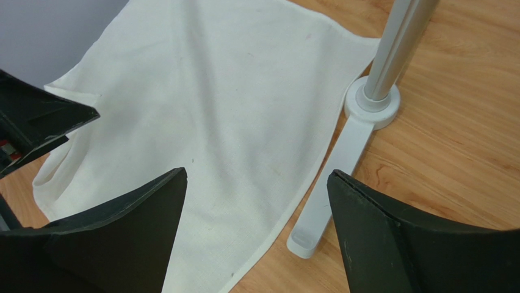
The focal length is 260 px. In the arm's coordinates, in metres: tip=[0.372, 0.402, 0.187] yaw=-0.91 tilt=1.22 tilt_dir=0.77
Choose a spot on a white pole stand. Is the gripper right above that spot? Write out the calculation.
White pole stand: at (372, 97)
Spot straight below the gripper: (296, 205)
Offset right in the image ≈ 0.089 m
Offset up in the image ≈ 0.100 m
Image right, in the arm's axes = (cos(yaw), sin(yaw)) = (cos(-0.91), sin(-0.91)) = (0.614, -0.790)
Image up, in the arm's axes = (-sin(yaw), cos(yaw)) = (0.790, 0.614)
Move = offset right × image right + offset up × image up = 0.089 × (0.614, -0.790) + 0.100 × (0.790, 0.614) = (0.134, -0.009) m
Goal = tip + move = (0.372, 0.402) + (0.134, -0.009) = (0.506, 0.393) m
Length of the move = √(0.134² + (-0.009)²) = 0.134 m
Lined up (within 0.02 m)? 0.134 ≥ 0.02, so no
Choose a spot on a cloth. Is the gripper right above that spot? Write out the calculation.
Cloth: at (213, 79)
Spot straight below the gripper: (296, 205)
Offset right in the image ≈ -0.111 m
Offset up in the image ≈ 0.183 m
Image right, in the arm's axes = (cos(yaw), sin(yaw)) = (cos(-0.91), sin(-0.91)) = (0.614, -0.790)
Image up, in the arm's axes = (-sin(yaw), cos(yaw)) = (0.790, 0.614)
Move = offset right × image right + offset up × image up = -0.111 × (0.614, -0.790) + 0.183 × (0.790, 0.614) = (0.076, 0.200) m
Goal = tip + move = (0.372, 0.402) + (0.076, 0.200) = (0.448, 0.602) m
Length of the move = √(0.076² + 0.200²) = 0.214 m
Lined up (within 0.02 m)? 0.214 ≥ 0.02, so no
